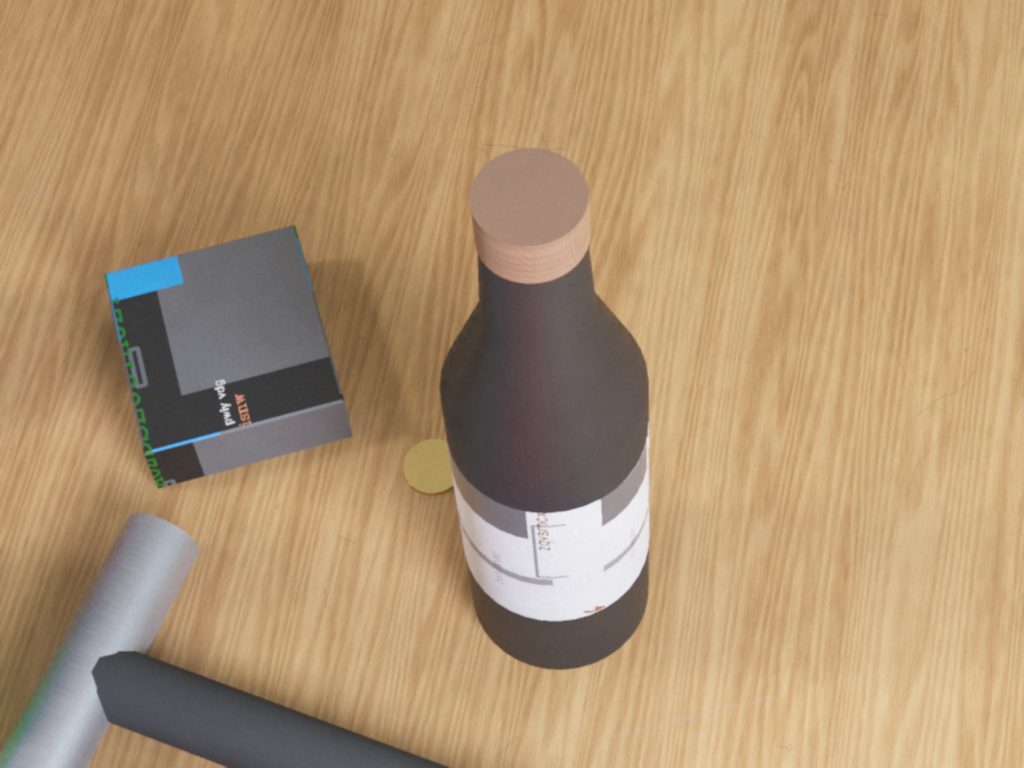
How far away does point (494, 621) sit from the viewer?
0.733 meters

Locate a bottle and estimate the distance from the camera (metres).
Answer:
(547, 426), 0.614 metres

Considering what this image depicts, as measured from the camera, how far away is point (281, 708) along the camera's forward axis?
721mm

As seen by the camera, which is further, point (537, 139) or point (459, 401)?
point (537, 139)

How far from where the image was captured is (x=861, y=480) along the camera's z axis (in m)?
0.775

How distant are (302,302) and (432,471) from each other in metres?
0.076

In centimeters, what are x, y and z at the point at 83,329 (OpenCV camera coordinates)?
(-15.8, -2.0, 82.3)

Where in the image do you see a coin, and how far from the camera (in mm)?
(428, 467), 784 mm

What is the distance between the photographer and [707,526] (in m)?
0.769

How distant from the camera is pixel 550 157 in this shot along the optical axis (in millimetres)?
567

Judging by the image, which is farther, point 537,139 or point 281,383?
point 537,139

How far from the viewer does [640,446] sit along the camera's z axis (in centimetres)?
64.8

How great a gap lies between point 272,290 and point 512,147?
0.118 meters

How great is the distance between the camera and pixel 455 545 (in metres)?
0.770

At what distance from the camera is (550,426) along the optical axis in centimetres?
61.4

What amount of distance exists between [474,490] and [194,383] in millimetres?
163

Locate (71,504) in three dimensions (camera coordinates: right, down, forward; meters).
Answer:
(-0.155, 0.042, 0.786)

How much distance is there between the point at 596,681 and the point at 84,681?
167 mm

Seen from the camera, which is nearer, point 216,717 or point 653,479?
point 216,717
